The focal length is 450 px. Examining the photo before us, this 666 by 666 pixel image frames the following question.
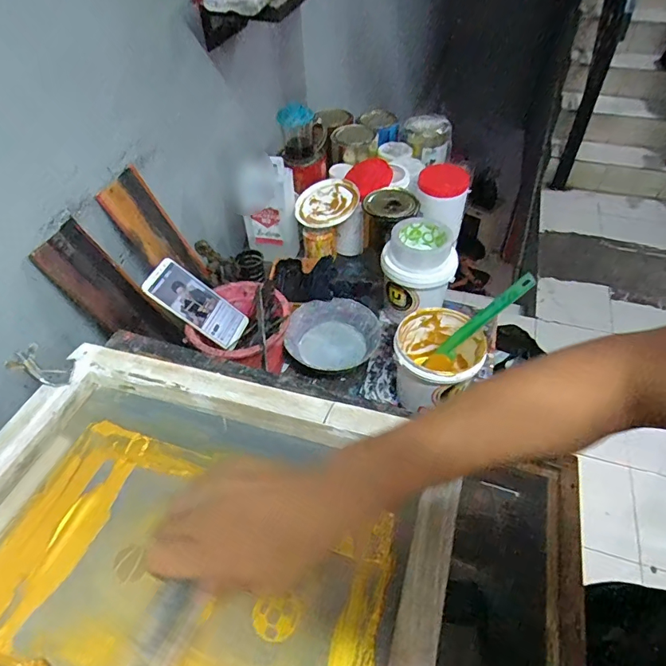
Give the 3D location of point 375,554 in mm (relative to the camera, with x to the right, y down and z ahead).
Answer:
(37, 194, 399)

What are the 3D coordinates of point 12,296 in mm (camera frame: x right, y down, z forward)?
(-424, -48, 599)

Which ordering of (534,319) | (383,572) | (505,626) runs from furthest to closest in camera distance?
(534,319) → (505,626) → (383,572)

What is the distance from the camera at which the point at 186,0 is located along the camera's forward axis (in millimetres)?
760

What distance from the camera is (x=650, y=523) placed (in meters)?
1.319

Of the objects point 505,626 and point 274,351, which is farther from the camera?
point 274,351

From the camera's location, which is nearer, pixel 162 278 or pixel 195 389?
pixel 195 389

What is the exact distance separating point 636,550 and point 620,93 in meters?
2.088

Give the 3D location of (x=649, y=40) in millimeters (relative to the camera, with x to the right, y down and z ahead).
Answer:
(1448, -1338, 2072)

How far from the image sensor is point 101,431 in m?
0.505

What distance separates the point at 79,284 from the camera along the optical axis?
61.7 centimetres

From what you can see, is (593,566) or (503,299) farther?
(593,566)

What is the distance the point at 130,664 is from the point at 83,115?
692mm

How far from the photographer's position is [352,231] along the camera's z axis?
36.15 inches

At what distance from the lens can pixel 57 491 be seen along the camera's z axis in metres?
0.459

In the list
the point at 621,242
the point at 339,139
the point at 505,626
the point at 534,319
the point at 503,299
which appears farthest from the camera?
the point at 621,242

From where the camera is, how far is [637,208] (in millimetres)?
2309

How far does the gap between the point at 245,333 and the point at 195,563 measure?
43.9cm

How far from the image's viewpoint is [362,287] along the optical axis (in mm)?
856

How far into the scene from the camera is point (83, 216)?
0.674m

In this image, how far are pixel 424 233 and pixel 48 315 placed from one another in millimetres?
593

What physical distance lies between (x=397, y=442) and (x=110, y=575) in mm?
287

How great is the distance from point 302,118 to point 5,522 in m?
0.820
